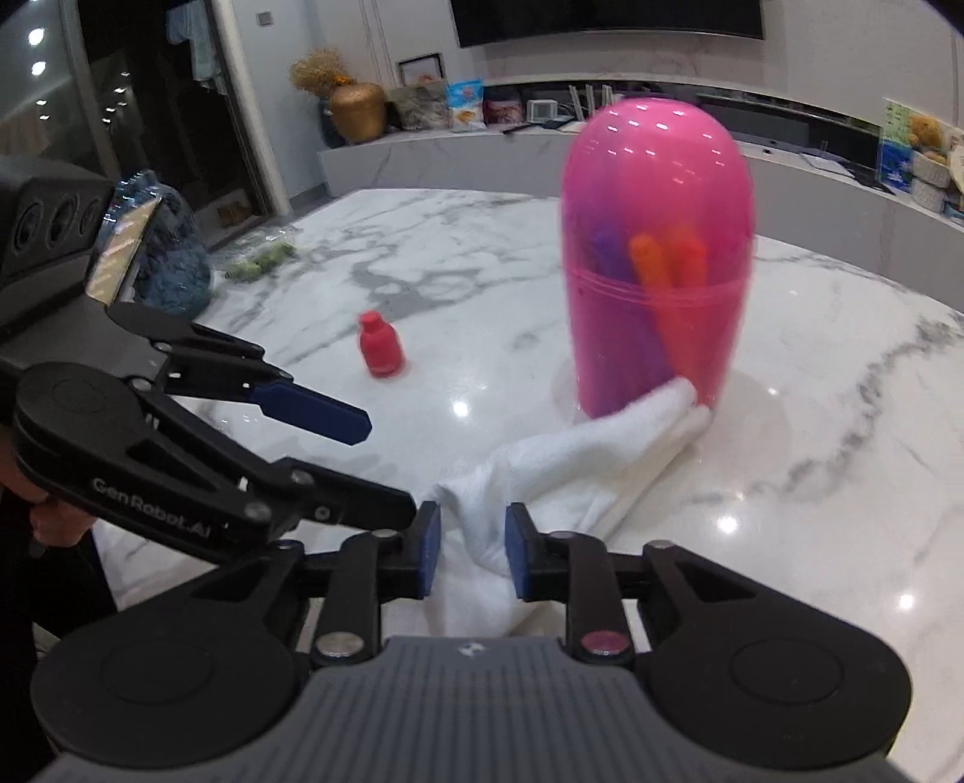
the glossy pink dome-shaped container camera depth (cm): 13.4
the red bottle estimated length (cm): 4.4
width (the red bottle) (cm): 2.5
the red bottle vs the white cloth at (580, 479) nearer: white cloth
